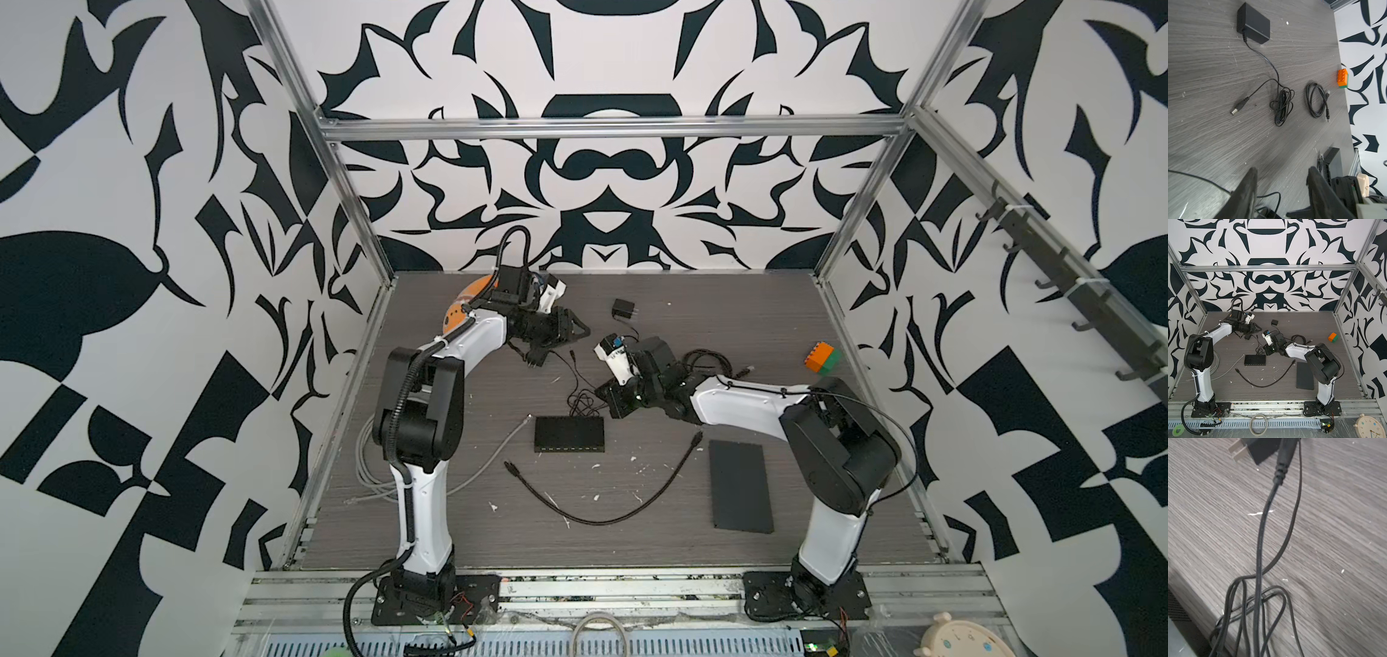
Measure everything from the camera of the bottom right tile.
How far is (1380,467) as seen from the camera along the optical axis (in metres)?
0.174

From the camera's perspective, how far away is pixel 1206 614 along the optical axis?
173 mm

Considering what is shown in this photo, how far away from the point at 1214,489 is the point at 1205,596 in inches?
4.01

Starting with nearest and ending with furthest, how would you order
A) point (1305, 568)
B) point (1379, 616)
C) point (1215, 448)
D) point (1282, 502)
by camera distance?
point (1379, 616) < point (1305, 568) < point (1282, 502) < point (1215, 448)

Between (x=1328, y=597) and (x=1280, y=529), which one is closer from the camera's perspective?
(x=1328, y=597)

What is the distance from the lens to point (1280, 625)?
0.507ft

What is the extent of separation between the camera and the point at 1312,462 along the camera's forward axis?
0.631 feet

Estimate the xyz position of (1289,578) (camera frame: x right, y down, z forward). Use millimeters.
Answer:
(8, 23, 165)

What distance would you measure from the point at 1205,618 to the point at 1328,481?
149 millimetres

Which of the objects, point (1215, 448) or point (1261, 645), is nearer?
point (1261, 645)

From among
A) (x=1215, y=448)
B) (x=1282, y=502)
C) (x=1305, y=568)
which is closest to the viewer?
(x=1305, y=568)

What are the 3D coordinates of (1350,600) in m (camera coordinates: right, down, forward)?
(0.050, 0.035, 0.148)

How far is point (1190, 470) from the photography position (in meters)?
0.232

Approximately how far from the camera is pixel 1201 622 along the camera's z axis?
172 millimetres

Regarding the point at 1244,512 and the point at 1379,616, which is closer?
the point at 1379,616

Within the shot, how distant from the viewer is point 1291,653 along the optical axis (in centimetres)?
14.7

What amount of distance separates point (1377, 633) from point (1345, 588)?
33 mm

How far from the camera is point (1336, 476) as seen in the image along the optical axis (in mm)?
181

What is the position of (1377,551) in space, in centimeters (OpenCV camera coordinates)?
(7.0, 0.3, 15.4)

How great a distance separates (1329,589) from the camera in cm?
15.4

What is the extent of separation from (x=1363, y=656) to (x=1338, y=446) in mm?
158

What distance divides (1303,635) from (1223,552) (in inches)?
3.74

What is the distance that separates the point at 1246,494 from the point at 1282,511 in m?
0.041
